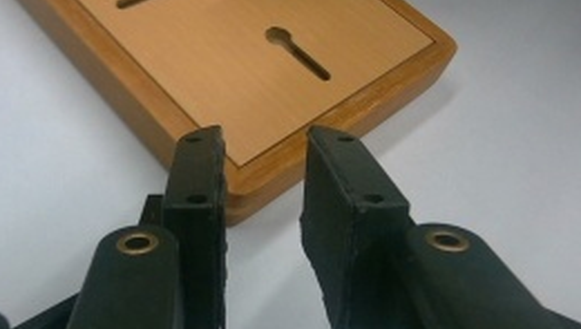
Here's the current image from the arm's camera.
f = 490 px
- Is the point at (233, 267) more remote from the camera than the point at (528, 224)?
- no
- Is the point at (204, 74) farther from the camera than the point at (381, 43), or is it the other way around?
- the point at (381, 43)
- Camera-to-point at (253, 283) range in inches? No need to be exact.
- 6 inches
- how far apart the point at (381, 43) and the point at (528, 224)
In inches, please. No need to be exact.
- 4 inches
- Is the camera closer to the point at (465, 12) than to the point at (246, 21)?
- no
